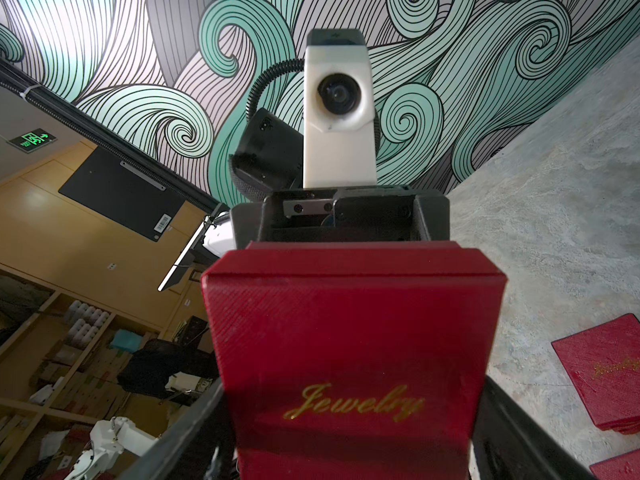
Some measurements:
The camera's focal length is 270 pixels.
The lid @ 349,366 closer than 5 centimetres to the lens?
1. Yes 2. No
2. No
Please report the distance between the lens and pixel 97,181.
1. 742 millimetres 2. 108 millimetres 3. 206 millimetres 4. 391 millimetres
1. 742 millimetres
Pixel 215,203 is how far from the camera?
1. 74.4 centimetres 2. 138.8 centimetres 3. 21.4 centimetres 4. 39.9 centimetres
1. 74.4 centimetres
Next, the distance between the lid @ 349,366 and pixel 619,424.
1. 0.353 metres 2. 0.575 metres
1. 0.353 metres
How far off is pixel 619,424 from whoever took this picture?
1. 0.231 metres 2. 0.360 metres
1. 0.231 metres
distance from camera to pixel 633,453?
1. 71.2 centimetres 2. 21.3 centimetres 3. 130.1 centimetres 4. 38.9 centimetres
2. 21.3 centimetres
